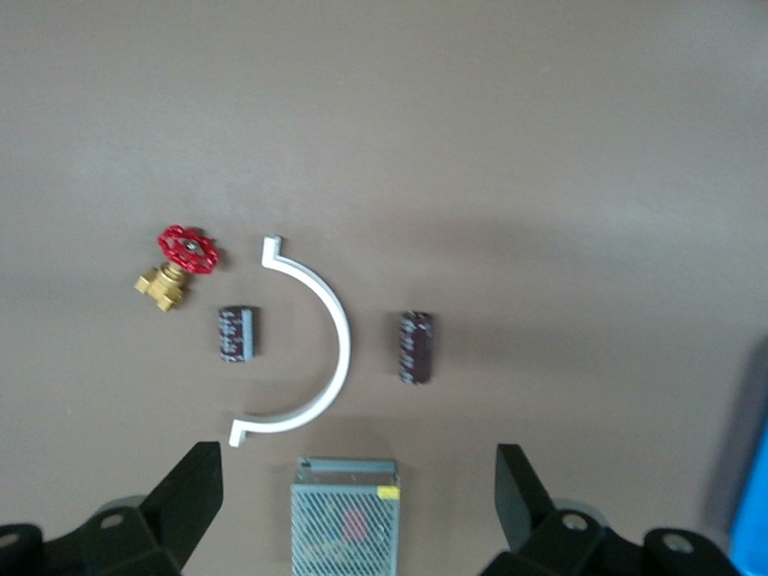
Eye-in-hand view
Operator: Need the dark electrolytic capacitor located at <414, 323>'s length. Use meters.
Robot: 0.064 m.
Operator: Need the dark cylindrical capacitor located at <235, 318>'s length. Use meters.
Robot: 0.049 m.
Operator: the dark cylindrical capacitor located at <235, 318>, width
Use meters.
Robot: 0.028 m.
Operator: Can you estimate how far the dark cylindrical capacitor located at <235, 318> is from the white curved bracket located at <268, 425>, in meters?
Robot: 0.105 m.
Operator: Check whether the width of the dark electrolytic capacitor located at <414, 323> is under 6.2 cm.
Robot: Yes.
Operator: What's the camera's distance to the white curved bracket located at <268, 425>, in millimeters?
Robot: 429 mm.
